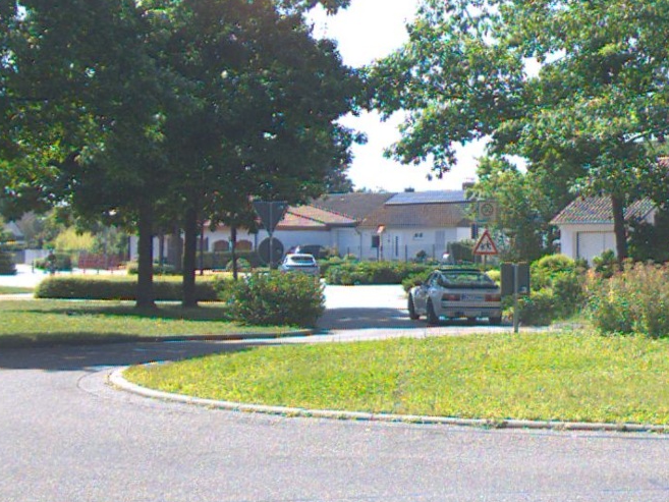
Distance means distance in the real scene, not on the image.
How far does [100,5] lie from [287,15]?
82.3ft

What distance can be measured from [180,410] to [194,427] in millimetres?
1378

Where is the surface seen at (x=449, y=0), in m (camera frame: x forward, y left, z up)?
(44.18, -3.07, 6.42)

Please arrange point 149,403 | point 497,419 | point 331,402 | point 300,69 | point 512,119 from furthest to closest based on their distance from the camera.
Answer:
1. point 300,69
2. point 512,119
3. point 149,403
4. point 331,402
5. point 497,419

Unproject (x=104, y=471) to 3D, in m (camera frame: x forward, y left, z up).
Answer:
(11.25, 1.51, -1.40)

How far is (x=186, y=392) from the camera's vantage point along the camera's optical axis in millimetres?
16061

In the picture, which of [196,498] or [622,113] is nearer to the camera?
[196,498]

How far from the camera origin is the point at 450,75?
135 ft

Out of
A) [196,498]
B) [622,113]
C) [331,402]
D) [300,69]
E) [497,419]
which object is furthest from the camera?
[300,69]

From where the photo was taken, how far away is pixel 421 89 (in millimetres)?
42973

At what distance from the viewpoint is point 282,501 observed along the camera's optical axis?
979 cm

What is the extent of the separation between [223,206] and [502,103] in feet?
32.7

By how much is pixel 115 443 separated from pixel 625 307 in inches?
326

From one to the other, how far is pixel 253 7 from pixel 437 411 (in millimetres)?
28588

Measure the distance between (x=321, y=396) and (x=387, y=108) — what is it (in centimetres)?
2798

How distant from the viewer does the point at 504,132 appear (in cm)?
3896

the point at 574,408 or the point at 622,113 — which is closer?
the point at 574,408

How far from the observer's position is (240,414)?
1441 cm

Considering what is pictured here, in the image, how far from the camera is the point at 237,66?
42.8m

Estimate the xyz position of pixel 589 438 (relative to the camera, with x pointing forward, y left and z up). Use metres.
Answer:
(12.26, -1.90, -1.35)

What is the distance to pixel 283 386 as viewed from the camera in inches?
622

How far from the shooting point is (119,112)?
27350mm
